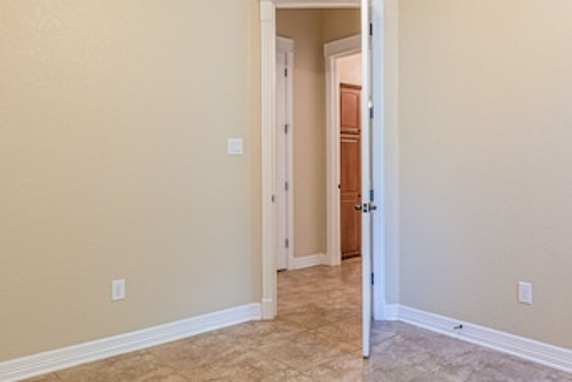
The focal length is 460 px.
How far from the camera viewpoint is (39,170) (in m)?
2.86

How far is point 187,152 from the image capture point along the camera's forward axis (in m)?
3.36

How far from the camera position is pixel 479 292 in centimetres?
295

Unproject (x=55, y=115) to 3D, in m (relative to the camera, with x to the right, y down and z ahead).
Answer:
(-1.31, -0.45, 2.89)

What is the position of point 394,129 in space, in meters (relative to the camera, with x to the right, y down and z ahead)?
(0.85, -0.48, 3.45)

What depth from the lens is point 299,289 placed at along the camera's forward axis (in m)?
4.45

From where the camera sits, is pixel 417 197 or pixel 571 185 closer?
pixel 571 185

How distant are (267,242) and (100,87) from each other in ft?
5.14

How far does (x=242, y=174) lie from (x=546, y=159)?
2146 mm

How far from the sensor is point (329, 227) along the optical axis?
5408mm

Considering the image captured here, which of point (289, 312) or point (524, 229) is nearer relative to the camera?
point (524, 229)

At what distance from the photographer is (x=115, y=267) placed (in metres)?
3.14

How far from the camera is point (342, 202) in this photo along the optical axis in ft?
18.1

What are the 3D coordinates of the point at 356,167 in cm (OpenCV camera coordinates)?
(92, -30, 573)

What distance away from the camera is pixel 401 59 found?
133 inches

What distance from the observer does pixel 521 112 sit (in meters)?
2.64

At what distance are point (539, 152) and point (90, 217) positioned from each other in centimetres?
277

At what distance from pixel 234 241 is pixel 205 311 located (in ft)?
1.74

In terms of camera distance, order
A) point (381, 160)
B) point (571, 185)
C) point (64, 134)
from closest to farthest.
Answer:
1. point (571, 185)
2. point (64, 134)
3. point (381, 160)

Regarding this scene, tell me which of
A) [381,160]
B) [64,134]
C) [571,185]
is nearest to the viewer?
[571,185]

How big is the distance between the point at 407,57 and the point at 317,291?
2286 mm

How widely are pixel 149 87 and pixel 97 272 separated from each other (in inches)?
48.1

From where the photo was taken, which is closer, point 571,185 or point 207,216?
point 571,185
